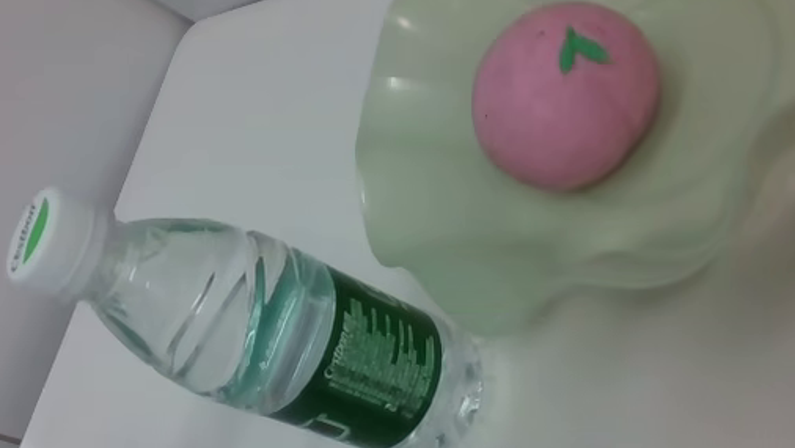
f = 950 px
Quick check: how far is the pink peach at 564,93 from the pale green fruit plate at 472,244 in millimetres? No need to be exact. Return JSON.
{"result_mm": 66}
Give me the width of the pink peach at 564,93, please. I need it in millimetres. No need to be exact. Return JSON.
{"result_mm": 61}
Looking at this photo, what's the depth of the pink peach at 564,93 in millimetres? No need to be exact. Return JSON.
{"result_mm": 323}
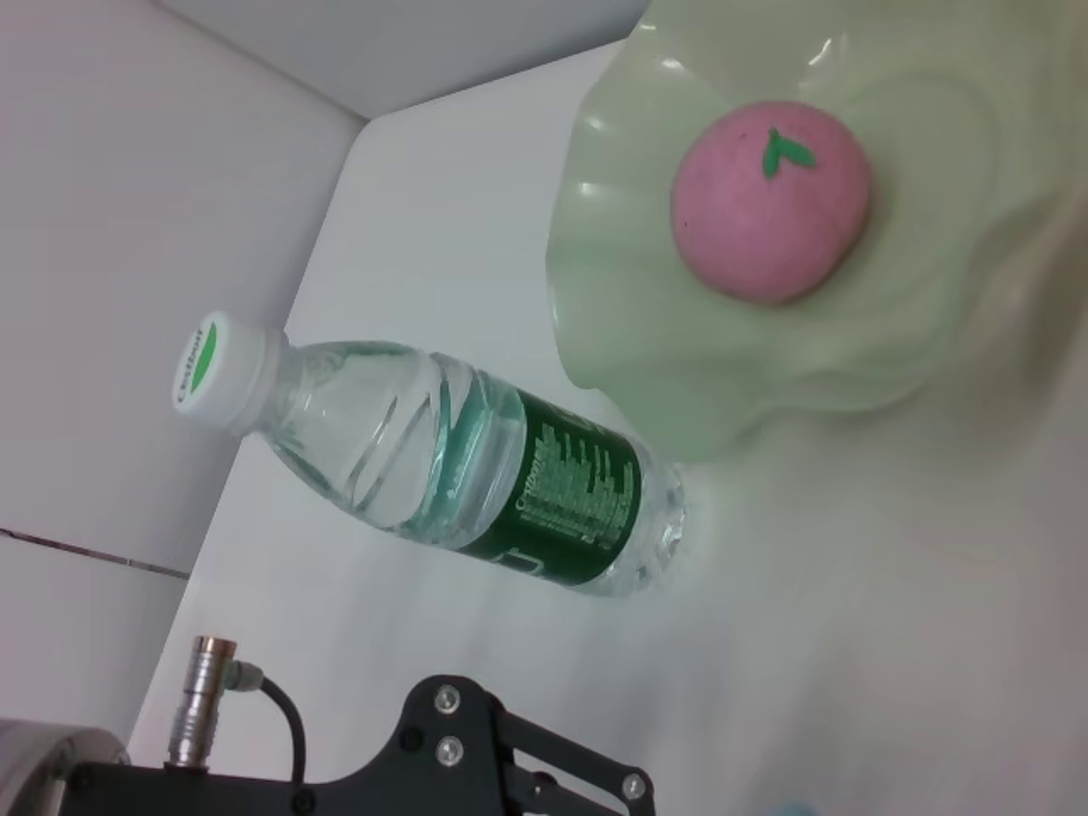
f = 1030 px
Give me the width of the bottle at 451,459, please. I need it in millimetres. No need to be exact. Return JSON.
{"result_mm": 58}
Looking at this photo, what's the depth of the bottle at 451,459 in millimetres? No need to be exact. Return JSON.
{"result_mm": 313}
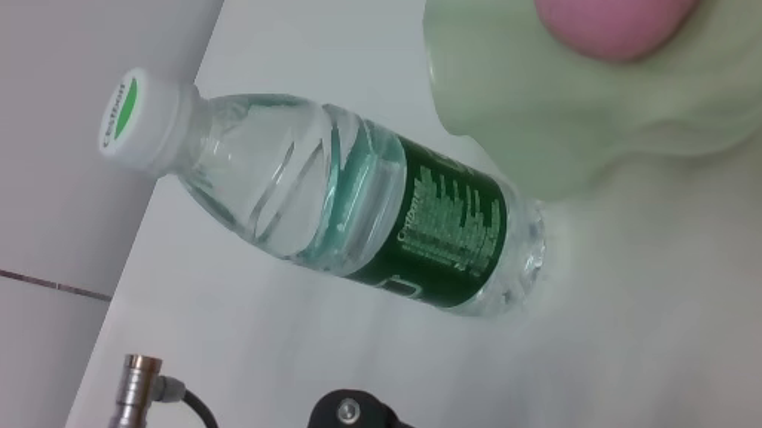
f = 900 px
Looking at this photo, what's the depth of the green fruit plate at 533,122 in millimetres? No need to be exact. Return JSON.
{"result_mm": 354}
